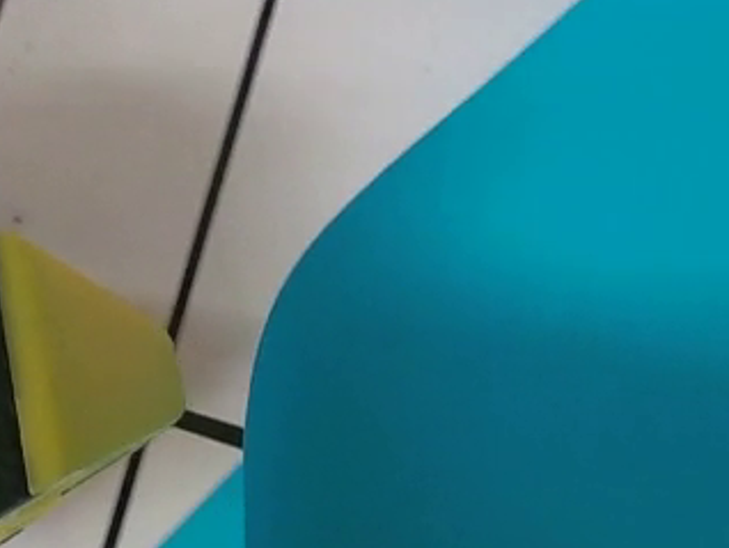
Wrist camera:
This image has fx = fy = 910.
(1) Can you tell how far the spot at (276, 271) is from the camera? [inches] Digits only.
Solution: 6.8
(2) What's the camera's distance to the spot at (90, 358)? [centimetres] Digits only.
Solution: 12.5
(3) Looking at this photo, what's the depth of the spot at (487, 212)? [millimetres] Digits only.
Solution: 152
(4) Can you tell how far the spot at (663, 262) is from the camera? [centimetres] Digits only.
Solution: 13.6
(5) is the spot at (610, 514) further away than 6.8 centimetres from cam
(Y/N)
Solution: Y
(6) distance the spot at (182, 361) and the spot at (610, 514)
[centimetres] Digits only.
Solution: 8.7
